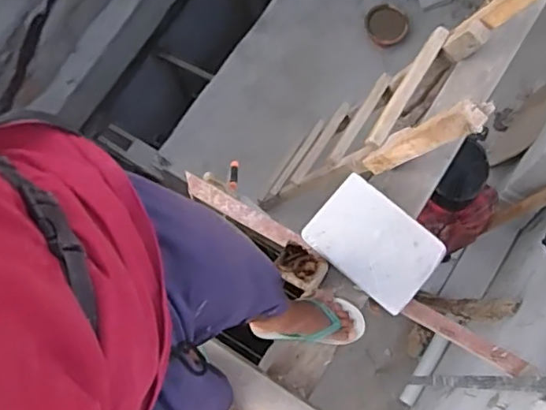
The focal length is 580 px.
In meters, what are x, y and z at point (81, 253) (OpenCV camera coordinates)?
(-0.130, 0.035, 0.426)

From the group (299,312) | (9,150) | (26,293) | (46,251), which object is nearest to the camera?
(26,293)

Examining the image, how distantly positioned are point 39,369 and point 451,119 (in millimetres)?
827

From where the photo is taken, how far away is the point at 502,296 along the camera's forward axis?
2217 millimetres

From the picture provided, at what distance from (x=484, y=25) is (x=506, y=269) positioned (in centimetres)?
164.3

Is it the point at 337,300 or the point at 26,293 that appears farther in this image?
the point at 337,300

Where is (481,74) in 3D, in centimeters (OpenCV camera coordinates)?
(53.8, -33.4, 144.5)

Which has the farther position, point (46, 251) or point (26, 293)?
point (46, 251)

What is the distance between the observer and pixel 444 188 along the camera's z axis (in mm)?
1761

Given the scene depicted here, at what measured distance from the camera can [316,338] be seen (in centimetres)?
132.7

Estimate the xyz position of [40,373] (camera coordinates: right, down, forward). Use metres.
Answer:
(-0.116, 0.086, 0.309)

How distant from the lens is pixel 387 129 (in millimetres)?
1424

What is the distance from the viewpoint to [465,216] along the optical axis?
1.92 meters

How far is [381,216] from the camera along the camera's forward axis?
131.9 cm

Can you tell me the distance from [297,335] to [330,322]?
81 millimetres

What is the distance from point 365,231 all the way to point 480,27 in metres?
0.55

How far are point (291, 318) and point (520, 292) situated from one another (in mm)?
1240

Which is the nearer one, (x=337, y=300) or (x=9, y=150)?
(x=9, y=150)

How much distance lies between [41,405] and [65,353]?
54mm

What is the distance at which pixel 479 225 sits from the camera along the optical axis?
6.499 ft

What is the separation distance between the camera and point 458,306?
7.916 ft

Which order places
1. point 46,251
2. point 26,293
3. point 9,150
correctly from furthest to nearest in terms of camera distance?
point 9,150 → point 46,251 → point 26,293

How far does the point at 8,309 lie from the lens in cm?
31.0
